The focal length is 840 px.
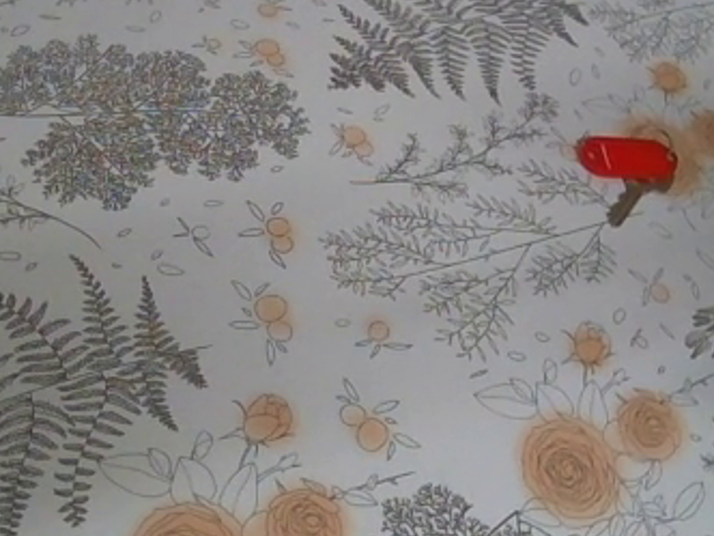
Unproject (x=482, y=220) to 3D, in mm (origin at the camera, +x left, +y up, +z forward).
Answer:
(-54, 20, 370)

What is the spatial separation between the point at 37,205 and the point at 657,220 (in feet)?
0.895

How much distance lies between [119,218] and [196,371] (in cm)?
7.0

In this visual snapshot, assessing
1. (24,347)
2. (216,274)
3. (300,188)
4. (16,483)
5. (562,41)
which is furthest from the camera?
(562,41)

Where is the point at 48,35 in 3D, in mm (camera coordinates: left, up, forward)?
(135, 101, 357)

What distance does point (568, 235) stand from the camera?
378 mm

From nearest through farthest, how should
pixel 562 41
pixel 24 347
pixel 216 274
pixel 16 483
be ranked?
pixel 16 483, pixel 24 347, pixel 216 274, pixel 562 41

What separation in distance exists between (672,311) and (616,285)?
0.088ft

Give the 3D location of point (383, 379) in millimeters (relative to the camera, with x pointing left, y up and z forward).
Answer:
(-10, -43, 320)

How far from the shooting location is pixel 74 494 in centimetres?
26.8

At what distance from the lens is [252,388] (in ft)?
0.995

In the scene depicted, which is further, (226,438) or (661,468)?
(661,468)

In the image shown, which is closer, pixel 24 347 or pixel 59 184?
pixel 24 347

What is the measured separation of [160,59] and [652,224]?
23.5 centimetres

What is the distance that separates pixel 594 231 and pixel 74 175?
226 mm

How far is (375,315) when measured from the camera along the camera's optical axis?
1.090 feet

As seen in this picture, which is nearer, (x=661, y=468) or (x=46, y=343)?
(x=46, y=343)

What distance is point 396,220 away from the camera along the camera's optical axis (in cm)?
35.8

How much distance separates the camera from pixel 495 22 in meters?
0.435

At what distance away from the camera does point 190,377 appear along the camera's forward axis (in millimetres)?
299

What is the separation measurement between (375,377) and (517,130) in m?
0.151

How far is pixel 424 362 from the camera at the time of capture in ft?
1.077

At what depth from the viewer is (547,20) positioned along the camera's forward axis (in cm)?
44.6
